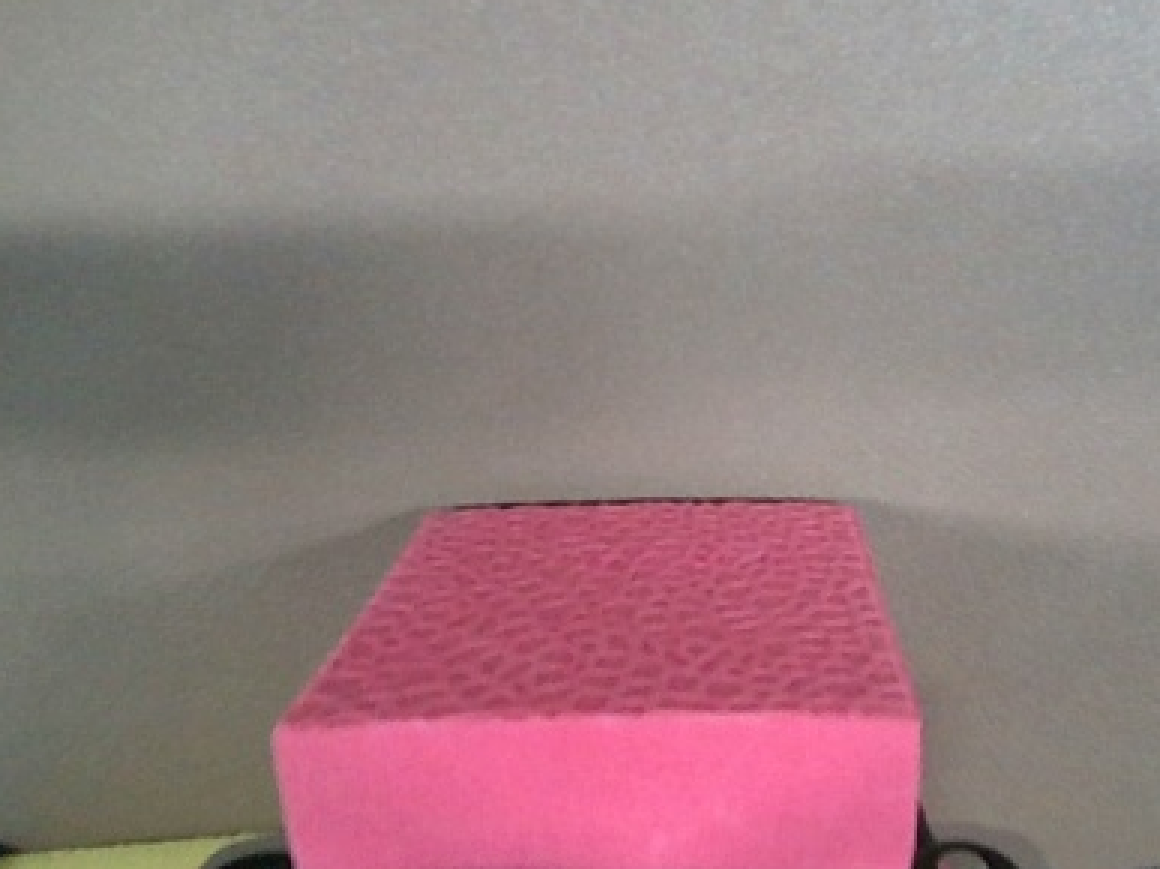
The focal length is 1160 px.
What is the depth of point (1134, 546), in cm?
16.8
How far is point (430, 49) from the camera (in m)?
0.15
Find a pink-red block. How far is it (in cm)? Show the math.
Pixel: (645, 693)
Endpoints: (290, 710), (913, 690)
Span in the image = √((913 - 290)² + (710 - 690)²) = 623 px
Physical span ≈ 5.8 cm
Depth = focal length × physical span / span in the image = 1160 × 5.8 / 623 = 10.8 cm
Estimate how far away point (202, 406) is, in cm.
16.4
